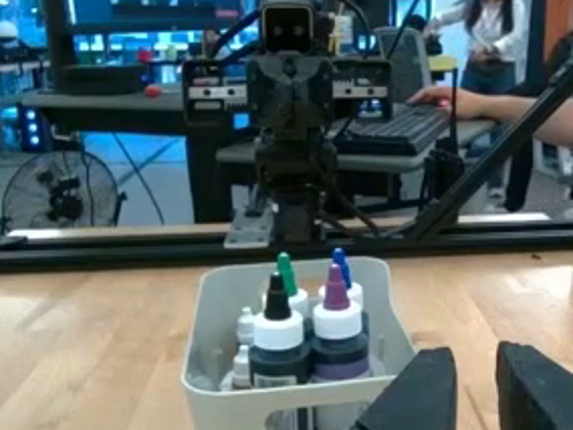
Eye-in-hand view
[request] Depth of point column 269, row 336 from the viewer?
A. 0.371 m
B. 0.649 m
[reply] A
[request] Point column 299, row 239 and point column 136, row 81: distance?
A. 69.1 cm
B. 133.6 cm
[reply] A
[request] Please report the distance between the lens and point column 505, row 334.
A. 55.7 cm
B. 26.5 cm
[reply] A
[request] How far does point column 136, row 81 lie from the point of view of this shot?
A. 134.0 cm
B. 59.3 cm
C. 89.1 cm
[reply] A
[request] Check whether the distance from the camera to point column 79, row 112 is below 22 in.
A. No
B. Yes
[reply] A
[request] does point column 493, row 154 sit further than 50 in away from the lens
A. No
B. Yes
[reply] A
